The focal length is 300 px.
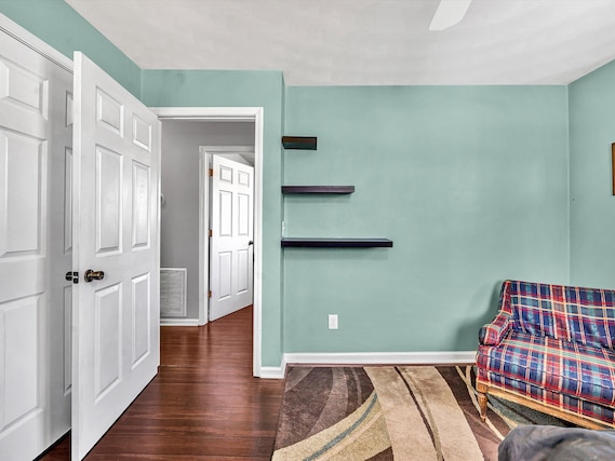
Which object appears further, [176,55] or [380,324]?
[380,324]

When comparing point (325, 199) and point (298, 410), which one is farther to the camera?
point (325, 199)

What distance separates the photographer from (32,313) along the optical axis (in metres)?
1.50

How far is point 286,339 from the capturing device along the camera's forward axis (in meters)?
2.65

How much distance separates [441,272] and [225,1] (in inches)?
97.7

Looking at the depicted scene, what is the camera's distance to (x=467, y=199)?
104 inches

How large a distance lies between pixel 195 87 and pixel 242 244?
2.32m

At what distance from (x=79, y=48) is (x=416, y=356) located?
3.24 metres

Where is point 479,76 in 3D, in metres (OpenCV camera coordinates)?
(1.38, -1.24, 2.43)

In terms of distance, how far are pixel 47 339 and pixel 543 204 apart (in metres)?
3.61

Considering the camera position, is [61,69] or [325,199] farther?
[325,199]

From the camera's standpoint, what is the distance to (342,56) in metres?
2.16

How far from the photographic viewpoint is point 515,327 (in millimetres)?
2194

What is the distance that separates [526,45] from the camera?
78.8 inches

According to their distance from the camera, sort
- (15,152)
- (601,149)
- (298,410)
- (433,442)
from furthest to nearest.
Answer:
(601,149) → (298,410) → (433,442) → (15,152)

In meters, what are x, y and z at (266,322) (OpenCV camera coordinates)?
(-0.32, 0.72, 2.40)

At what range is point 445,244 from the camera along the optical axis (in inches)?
104

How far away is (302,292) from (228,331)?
1.25 meters

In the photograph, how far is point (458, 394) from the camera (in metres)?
2.12

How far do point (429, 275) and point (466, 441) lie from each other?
126 cm

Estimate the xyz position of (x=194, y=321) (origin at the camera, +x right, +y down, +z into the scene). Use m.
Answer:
(-1.33, 1.07, 3.59)

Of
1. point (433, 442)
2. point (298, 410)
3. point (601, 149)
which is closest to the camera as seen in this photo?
point (433, 442)

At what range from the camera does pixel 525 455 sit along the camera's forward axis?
820 mm
